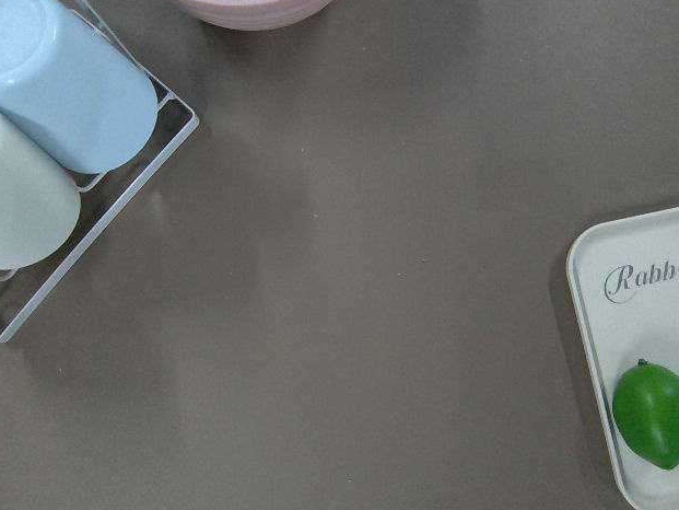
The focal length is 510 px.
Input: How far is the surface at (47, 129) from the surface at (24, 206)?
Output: 4.2 cm.
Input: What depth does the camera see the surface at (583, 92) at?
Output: 40.6 cm.
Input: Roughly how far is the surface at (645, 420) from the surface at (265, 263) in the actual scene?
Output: 29.0 cm.
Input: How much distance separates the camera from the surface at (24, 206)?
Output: 26.9 cm.
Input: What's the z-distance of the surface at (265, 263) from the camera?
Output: 38.9 cm.
